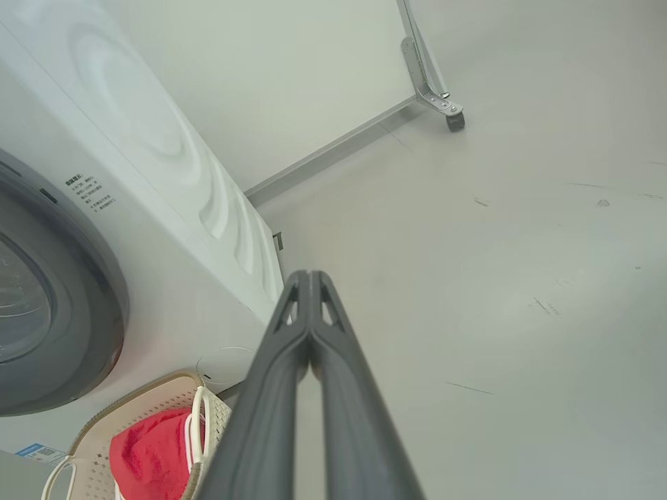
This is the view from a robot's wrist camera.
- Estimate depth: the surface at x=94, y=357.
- about 0.435 metres
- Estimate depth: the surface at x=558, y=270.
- about 0.569 metres
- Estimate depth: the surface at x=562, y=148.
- about 0.752 metres
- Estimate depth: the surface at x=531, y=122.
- about 0.857 metres
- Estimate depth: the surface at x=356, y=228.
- about 0.878 metres
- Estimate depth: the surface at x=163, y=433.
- about 0.492 metres
